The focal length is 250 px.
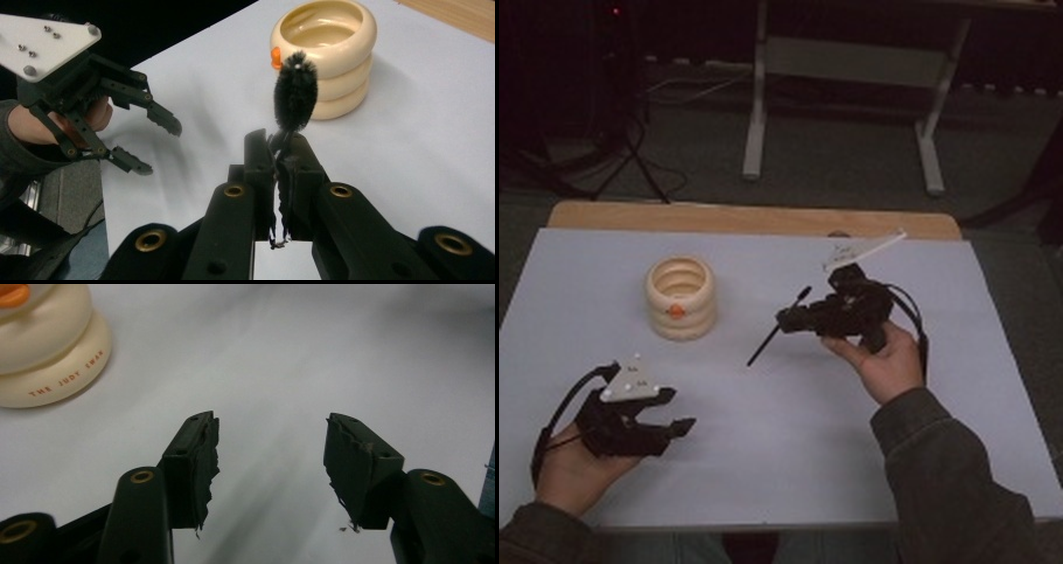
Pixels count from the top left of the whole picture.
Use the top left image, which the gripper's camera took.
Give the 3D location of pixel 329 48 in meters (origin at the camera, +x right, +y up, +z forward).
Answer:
(0.073, 0.081, 0.224)

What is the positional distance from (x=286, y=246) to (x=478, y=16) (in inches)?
16.12

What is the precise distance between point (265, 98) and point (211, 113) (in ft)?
0.255

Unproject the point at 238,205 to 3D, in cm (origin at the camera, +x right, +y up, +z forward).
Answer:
(-0.2, -1.7, 6.7)

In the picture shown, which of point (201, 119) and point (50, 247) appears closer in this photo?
point (201, 119)

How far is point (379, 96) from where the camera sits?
0.297 m

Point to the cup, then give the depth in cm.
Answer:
[327,64], 22.9 cm

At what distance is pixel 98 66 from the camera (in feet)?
0.803

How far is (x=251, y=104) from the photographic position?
0.344m

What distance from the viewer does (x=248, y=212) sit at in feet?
0.211

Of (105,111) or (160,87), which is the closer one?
(105,111)

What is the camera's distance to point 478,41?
0.987ft

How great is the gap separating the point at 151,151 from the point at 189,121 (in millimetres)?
66

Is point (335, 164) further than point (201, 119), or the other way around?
point (201, 119)

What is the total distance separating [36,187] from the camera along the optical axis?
1292 millimetres

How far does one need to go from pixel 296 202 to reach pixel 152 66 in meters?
0.457

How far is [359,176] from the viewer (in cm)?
25.2

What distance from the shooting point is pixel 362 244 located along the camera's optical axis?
53 mm
